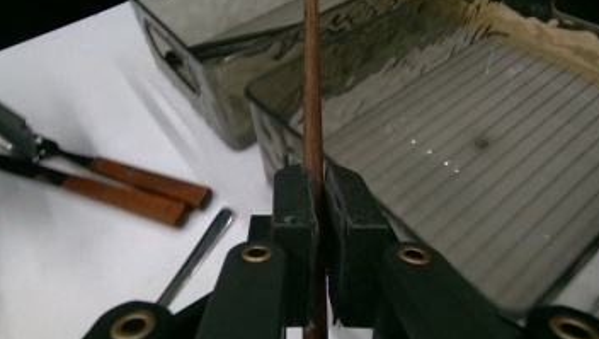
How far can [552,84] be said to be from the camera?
11.35 inches

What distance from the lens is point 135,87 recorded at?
0.326m

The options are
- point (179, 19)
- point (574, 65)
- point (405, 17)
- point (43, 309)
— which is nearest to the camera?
point (43, 309)

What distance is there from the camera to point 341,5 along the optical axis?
238 mm

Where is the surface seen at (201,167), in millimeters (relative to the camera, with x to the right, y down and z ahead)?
(-70, -1, 260)

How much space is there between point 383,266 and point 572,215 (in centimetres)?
20.3

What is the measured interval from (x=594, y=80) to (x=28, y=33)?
1.921ft

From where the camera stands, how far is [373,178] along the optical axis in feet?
0.798

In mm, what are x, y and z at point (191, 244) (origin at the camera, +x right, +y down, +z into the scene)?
(-66, 45, 221)

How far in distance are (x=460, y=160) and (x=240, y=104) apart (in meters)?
0.147

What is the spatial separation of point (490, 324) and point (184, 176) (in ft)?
0.756

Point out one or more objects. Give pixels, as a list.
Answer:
- thin dark-brown wooden chopstick (312, 72)

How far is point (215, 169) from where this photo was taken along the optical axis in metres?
0.257

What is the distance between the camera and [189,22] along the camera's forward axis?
1.118ft

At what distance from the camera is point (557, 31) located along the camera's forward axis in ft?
0.976

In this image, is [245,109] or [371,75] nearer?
[245,109]

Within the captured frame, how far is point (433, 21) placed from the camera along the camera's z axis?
27.8cm

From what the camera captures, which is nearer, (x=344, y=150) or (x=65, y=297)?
(x=65, y=297)
